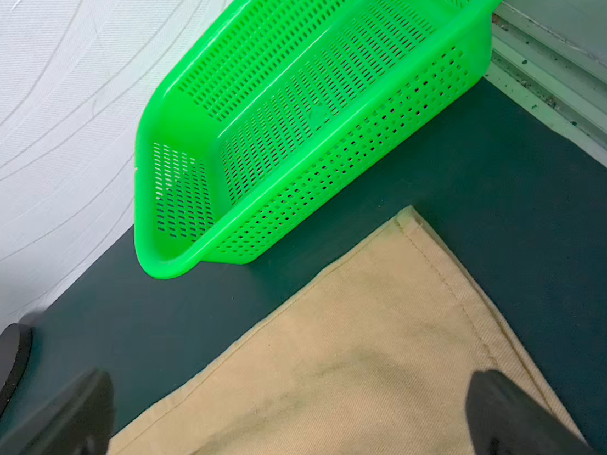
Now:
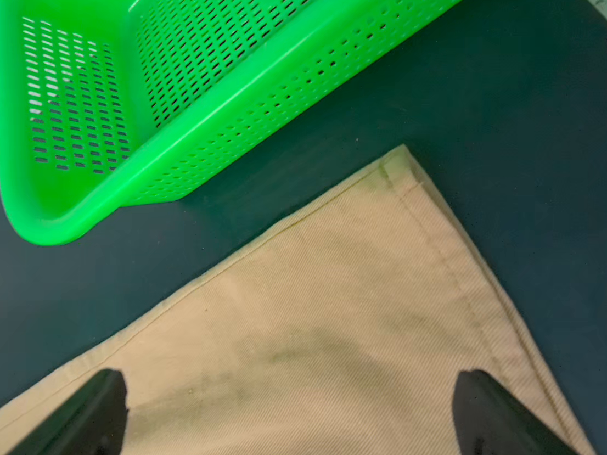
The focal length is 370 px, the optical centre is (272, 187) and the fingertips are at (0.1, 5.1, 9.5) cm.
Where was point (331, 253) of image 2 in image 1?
[364, 287]
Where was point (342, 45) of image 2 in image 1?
[361, 139]
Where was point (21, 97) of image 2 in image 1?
[151, 190]
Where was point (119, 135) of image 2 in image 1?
[207, 218]
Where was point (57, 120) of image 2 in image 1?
[171, 205]
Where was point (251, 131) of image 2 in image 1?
[304, 202]
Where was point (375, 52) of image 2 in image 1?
[388, 143]
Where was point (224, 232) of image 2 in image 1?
[283, 284]
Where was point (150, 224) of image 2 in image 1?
[224, 287]
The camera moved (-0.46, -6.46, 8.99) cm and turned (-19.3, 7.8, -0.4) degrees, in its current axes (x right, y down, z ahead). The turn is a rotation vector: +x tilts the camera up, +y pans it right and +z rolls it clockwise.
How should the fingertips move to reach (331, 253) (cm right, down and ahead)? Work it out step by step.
Same point in image 1: (364, 287)
Lens distortion: small
Without the rotation = (364, 287) rotated by (19.3, -7.8, 0.4) degrees = (309, 159)
Disparity in y = 159 - 253 = -94 px
Pixels from centre = 159 - 187 = -28 px
Depth = (focal length * move down - pixels from centre * move ahead) / disparity = (370 * (-6.46) - (-28) * 8.99) / (-94) = (-2390.2 - (-251.72)) / (-94) = -2138.48 / (-94) = 22.7 cm
Right of the camera ≈ 3.7 cm
Down from the camera ≈ 3.8 cm
From the fingertips = (right, down, depth) - fingertips = (3.7, 3.8, 22.7) - (0.1, 5.1, 9.5) = (3.6, -1.3, 13.2) cm
Is that point where the fingertips would close? no
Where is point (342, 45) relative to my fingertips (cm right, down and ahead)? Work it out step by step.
Same point in image 1: (361, 139)
Lens distortion: small, but non-square pixels can throw off triangulation
Depth by eye ≈ 18.1 cm
Right of the camera ≈ 3.4 cm
Down from the camera ≈ -6.5 cm
From the fingertips = (right, down, depth) - fingertips = (3.4, -6.5, 18.1) - (0.1, 5.1, 9.5) = (3.3, -11.6, 8.6) cm
Is that point where the fingertips would close? no
